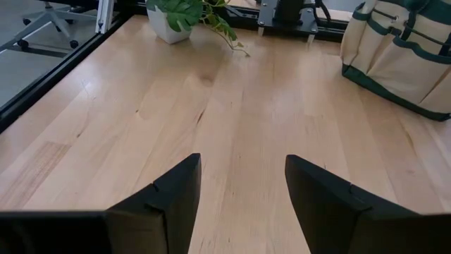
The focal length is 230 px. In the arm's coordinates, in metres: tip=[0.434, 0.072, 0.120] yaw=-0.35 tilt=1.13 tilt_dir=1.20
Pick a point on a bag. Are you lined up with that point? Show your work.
Bag: at (397, 41)
Going straight down, the gripper lands at: (229, 248)
Error right in the image ≈ 0.226 m
Error up in the image ≈ 0.234 m
Image right, in the arm's axes = (cos(yaw), sin(yaw)) = (cos(-0.35), sin(-0.35)) = (0.939, -0.343)
Image up, in the arm's axes = (-sin(yaw), cos(yaw)) = (0.343, 0.939)
Move = error right × image right + error up × image up = 0.226 × (0.939, -0.343) + 0.234 × (0.343, 0.939) = (0.292, 0.142) m
Goal = tip + move = (0.434, 0.072) + (0.292, 0.142) = (0.726, 0.214) m
Length of the move = √(0.292² + 0.142²) = 0.325 m
Lined up (within 0.02 m)? 0.325 ≥ 0.02, so no
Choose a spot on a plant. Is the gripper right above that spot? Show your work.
Plant: at (184, 10)
Going straight down, the gripper lands at: (229, 248)
Error right in the image ≈ -0.070 m
Error up in the image ≈ 0.302 m
Image right, in the arm's axes = (cos(yaw), sin(yaw)) = (cos(-0.35), sin(-0.35)) = (0.939, -0.343)
Image up, in the arm's axes = (-sin(yaw), cos(yaw)) = (0.343, 0.939)
Move = error right × image right + error up × image up = -0.070 × (0.939, -0.343) + 0.302 × (0.343, 0.939) = (0.038, 0.308) m
Goal = tip + move = (0.434, 0.072) + (0.038, 0.308) = (0.472, 0.380) m
Length of the move = √(0.038² + 0.308²) = 0.310 m
Lined up (within 0.02 m)? 0.310 ≥ 0.02, so no
